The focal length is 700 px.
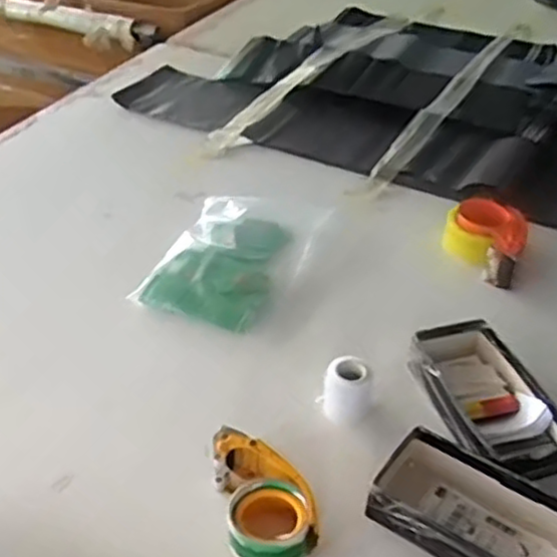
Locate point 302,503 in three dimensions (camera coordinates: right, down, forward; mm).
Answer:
(24, 232, 696)

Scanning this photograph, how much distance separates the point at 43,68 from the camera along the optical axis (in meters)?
2.380

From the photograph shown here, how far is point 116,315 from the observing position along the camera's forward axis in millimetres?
988

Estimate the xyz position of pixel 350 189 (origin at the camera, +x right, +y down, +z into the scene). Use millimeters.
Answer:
(127, -150, 1280)

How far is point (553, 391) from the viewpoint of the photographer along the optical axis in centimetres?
91.5

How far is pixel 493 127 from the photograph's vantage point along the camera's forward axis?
1.487 metres

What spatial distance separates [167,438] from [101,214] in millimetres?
486

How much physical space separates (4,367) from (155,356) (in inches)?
7.59

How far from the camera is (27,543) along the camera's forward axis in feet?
2.231

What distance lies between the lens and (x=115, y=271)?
1052 millimetres

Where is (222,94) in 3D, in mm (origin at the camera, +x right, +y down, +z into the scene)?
(-126, -394, 1621)

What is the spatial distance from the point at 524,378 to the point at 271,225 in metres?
0.490

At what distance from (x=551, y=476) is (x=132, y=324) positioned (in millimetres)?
572

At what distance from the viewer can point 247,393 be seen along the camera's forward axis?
89.4 cm

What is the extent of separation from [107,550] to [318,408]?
0.306 meters

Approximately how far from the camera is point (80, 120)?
140.6 centimetres

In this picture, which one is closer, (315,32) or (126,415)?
(126,415)

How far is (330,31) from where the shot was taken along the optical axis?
192.0 centimetres

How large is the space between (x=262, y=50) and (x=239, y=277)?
0.942 m
